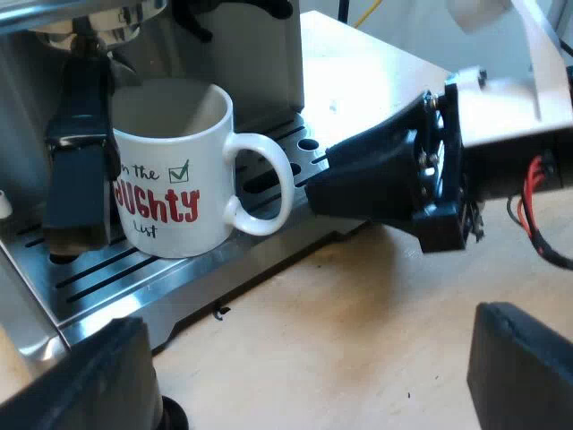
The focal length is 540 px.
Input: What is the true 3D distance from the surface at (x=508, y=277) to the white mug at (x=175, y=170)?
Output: I'd say 28.9 centimeters.
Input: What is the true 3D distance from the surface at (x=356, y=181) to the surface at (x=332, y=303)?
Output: I'd say 14.9 centimeters.
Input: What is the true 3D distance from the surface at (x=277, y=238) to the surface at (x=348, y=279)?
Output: I'd say 7.5 centimeters.
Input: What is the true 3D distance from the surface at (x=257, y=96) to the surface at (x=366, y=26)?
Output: I'd say 126.8 centimeters.
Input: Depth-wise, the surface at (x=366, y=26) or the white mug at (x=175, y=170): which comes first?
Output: The white mug at (x=175, y=170), I think.
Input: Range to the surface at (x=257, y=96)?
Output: 48.5 centimeters from the camera.
